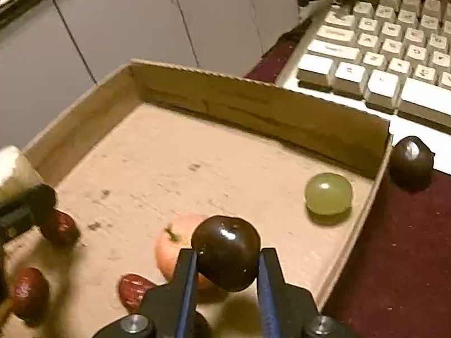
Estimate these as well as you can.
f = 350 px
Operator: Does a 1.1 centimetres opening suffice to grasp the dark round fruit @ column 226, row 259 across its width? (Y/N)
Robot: N
